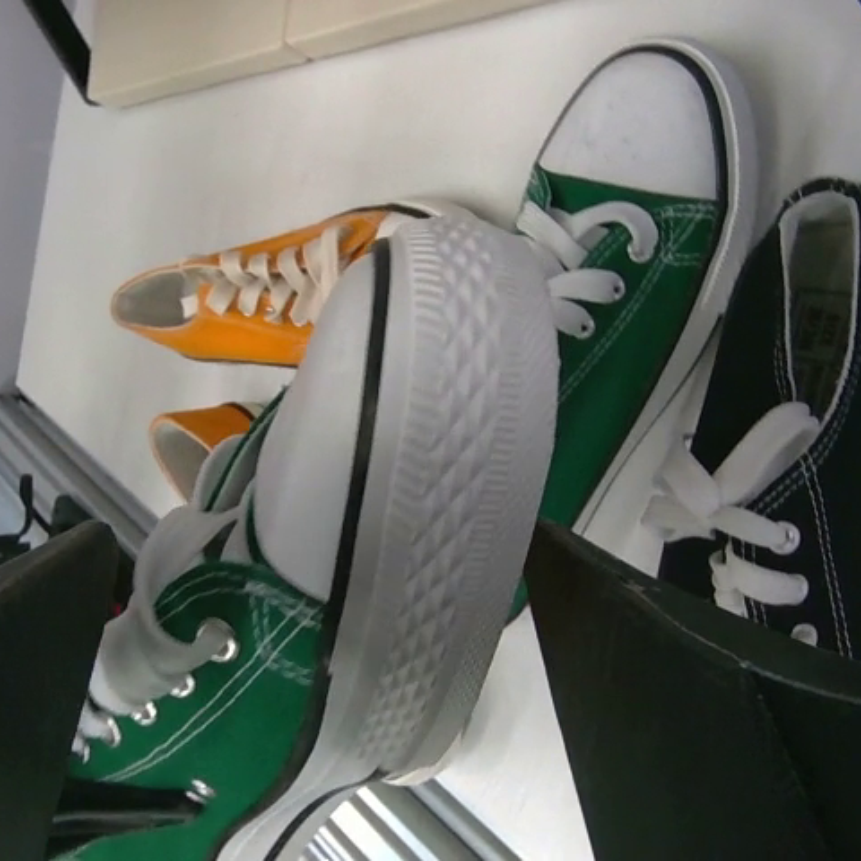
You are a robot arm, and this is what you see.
- To end up at the black sneaker at pixel (784, 497), does the orange shoe at pixel (246, 304) have to move farther from the camera or closer to it?
- closer
- On which side of the orange shoe at pixel (246, 304) does the gripper appear in the picture, right or left?
- right
- If the green sneaker at pixel (296, 653) is your reference, is the black sneaker at pixel (784, 497) up or down in this image?
- up
